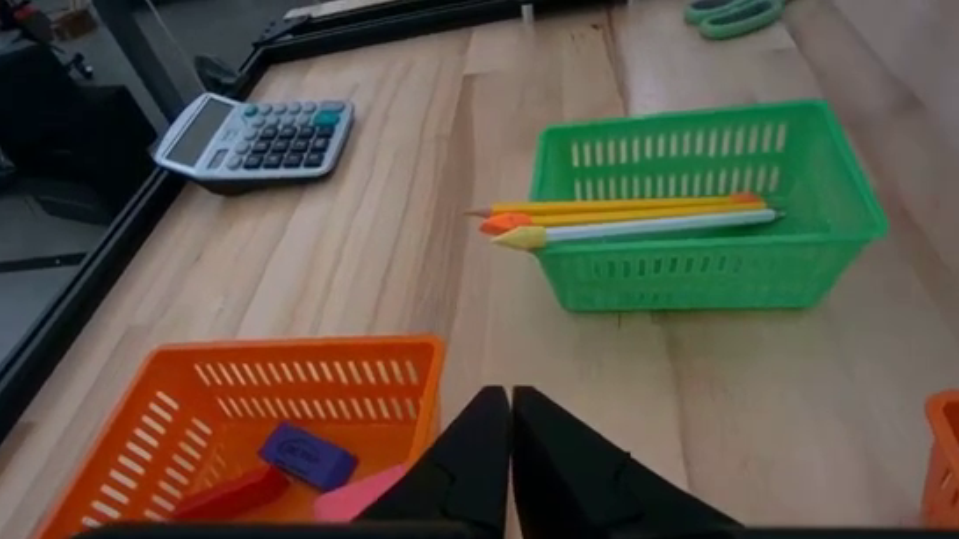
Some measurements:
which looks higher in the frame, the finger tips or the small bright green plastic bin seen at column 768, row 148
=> the small bright green plastic bin seen at column 768, row 148
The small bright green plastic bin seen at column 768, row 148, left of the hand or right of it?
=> right
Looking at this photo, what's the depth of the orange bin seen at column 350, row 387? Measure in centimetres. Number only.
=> 27.1
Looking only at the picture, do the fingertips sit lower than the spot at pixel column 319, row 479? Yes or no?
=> no
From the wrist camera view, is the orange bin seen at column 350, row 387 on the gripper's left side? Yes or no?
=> yes
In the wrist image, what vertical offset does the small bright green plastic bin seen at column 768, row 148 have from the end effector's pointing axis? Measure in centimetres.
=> up by 3.7
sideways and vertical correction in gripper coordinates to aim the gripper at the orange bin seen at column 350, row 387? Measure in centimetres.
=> left by 6.5 / down by 6.7
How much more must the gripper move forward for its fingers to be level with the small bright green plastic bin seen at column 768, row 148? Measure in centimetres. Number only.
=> 23.5
